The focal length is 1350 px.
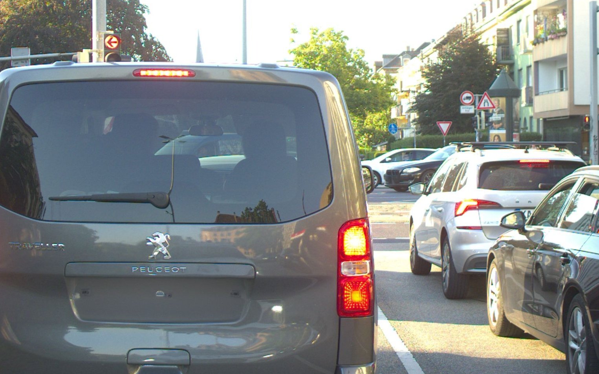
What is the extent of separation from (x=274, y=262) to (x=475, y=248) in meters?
7.97

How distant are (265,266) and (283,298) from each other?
149 mm

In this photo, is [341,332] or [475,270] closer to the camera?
[341,332]

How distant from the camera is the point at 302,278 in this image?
550cm

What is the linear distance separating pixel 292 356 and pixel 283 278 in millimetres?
331

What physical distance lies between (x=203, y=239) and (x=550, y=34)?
226ft

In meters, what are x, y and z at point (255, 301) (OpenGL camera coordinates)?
(-0.18, -0.46, -5.51)

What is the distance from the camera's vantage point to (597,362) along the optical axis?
7.98 metres

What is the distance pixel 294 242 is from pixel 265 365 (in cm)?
51

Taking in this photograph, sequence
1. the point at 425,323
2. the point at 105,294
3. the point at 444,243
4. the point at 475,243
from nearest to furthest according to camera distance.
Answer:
the point at 105,294 < the point at 425,323 < the point at 475,243 < the point at 444,243

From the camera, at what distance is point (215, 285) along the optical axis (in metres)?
5.47

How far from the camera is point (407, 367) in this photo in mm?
9529

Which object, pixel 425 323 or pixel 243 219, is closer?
pixel 243 219

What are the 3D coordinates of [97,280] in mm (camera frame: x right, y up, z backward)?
(-825, -378, -5484)

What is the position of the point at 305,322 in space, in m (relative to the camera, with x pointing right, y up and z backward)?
(0.02, -0.55, -5.52)

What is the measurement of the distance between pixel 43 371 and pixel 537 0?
7572 cm

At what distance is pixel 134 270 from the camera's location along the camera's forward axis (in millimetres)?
5452

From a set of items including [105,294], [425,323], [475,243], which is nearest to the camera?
[105,294]

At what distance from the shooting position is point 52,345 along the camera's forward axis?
5.53 m

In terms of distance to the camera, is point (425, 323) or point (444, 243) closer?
point (425, 323)

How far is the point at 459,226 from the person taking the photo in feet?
44.3

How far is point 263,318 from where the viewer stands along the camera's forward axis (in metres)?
5.51

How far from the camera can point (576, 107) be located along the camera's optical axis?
6789 centimetres
